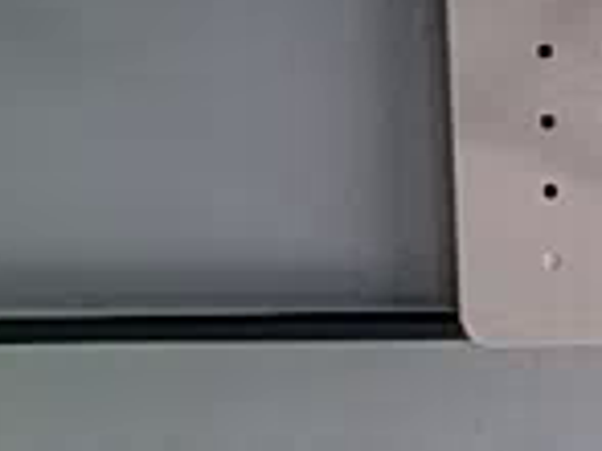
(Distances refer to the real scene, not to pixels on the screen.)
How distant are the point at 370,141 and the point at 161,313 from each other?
13.1 centimetres

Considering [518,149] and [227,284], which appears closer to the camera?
[518,149]

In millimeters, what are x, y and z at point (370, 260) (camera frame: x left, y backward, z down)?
(-33, -414, 16)

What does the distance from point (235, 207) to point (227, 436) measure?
0.366ft

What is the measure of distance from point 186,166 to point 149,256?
0.155 feet

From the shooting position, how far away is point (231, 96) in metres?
0.421

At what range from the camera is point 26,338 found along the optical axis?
1.496ft

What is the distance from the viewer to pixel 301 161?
0.416 m

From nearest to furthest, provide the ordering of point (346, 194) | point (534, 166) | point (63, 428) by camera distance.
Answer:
1. point (534, 166)
2. point (346, 194)
3. point (63, 428)

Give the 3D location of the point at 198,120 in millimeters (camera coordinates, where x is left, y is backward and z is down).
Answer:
(45, -427, -49)

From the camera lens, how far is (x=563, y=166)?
0.353 m

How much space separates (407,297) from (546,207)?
8.5 cm

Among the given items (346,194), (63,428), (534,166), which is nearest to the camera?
(534,166)

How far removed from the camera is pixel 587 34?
0.341 meters

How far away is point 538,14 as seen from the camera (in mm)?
345

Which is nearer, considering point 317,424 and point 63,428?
point 317,424

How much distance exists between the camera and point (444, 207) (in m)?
0.400

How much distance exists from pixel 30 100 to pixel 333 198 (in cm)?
15.3

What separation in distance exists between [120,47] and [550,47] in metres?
0.201

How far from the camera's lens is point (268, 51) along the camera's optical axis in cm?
41.2

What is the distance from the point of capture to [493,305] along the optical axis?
0.371 metres

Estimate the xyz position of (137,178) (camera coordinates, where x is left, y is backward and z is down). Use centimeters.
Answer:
(7.4, -44.1, -2.3)

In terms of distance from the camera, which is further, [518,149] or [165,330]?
[165,330]
